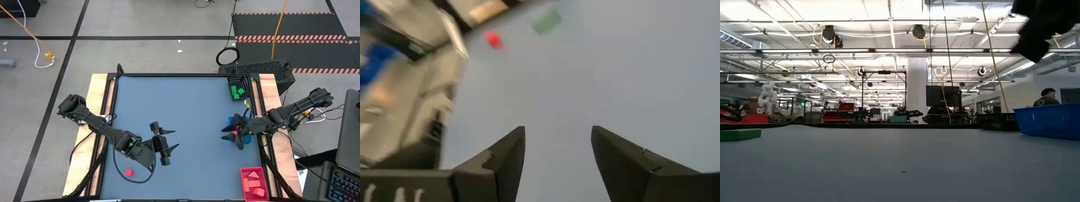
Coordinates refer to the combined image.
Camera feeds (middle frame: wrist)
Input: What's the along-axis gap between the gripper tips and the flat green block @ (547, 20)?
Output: 428 mm along the approach axis.
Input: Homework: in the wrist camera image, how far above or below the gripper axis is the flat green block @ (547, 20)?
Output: I'd say 88 mm up.
